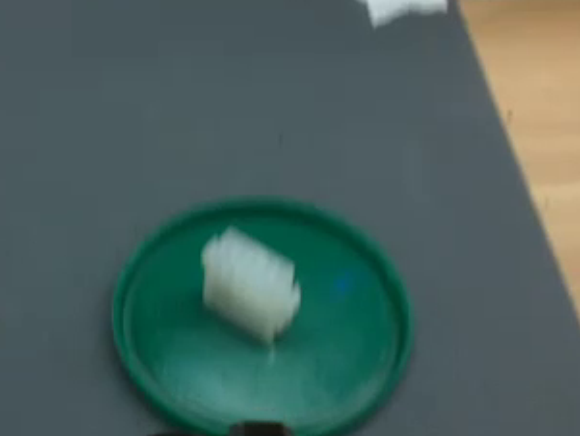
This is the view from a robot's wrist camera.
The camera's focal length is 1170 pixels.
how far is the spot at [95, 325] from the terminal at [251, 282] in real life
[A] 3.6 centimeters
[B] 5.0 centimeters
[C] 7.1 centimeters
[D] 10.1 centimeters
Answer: [B] 5.0 centimeters
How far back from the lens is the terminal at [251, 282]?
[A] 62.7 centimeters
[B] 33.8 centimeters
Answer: [B] 33.8 centimeters
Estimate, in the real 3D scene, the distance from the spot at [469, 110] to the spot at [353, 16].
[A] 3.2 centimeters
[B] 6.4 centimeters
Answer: [B] 6.4 centimeters
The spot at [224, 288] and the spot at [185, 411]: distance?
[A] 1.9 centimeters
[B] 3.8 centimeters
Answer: [B] 3.8 centimeters
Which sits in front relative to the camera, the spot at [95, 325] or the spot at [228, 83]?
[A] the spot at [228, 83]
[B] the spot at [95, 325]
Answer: [B] the spot at [95, 325]
